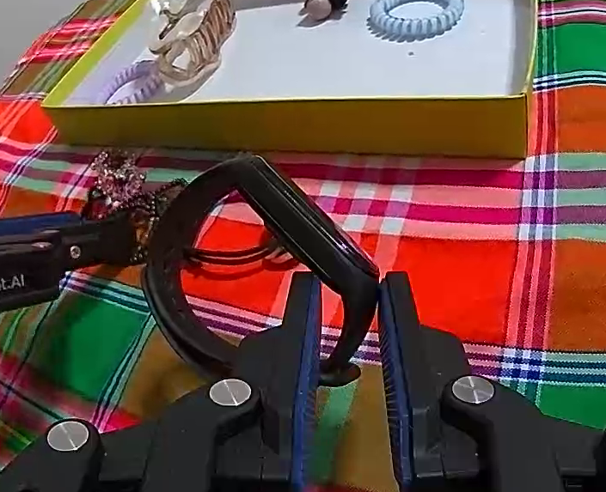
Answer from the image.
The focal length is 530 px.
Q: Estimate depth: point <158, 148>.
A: roughly 27.8 centimetres
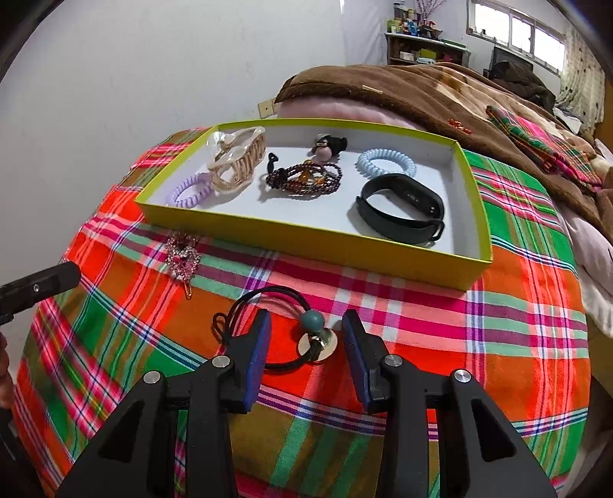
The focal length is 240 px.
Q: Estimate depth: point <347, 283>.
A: roughly 14.0 centimetres
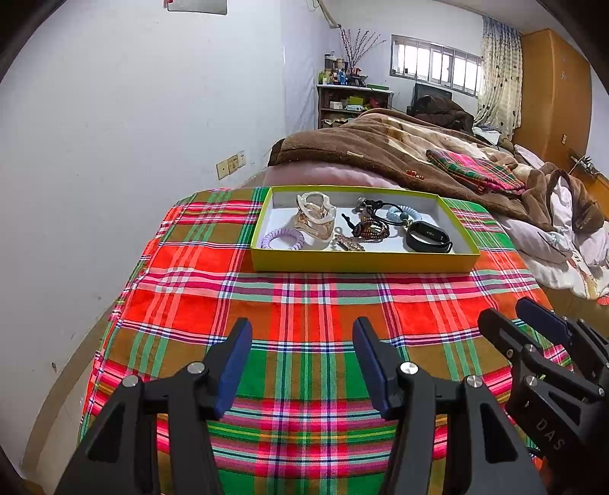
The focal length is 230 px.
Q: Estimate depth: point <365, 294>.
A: roughly 23.4 centimetres
